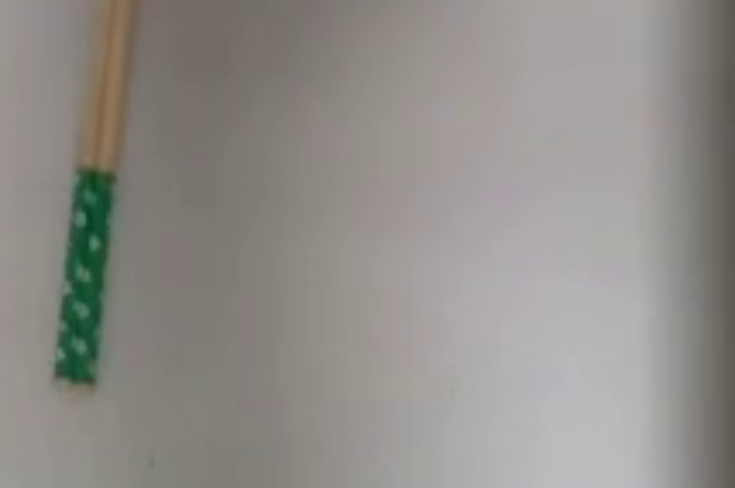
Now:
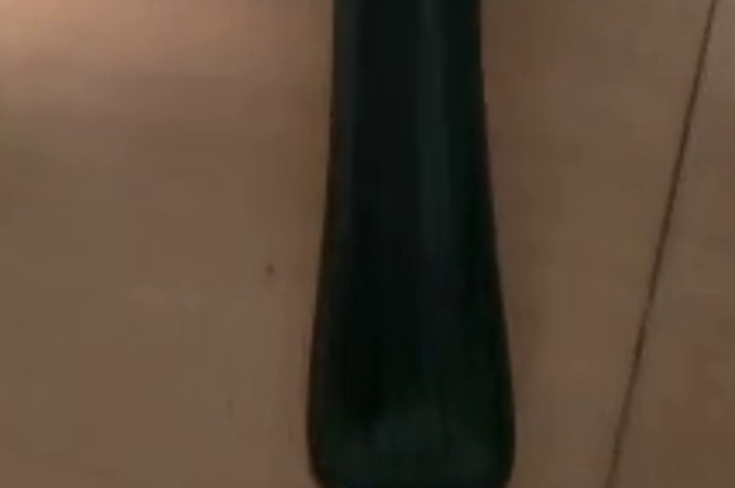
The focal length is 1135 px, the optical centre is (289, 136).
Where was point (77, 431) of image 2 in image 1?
out of view
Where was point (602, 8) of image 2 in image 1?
out of view
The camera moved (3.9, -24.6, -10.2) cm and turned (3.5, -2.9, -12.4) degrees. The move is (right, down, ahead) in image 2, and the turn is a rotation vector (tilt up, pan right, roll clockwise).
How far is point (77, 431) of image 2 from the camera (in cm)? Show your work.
Same point in image 1: out of view, so can't triangulate
Estimated depth: about 14.0 cm
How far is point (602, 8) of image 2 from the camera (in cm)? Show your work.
Same point in image 1: out of view, so can't triangulate
Estimated depth: about 15.2 cm
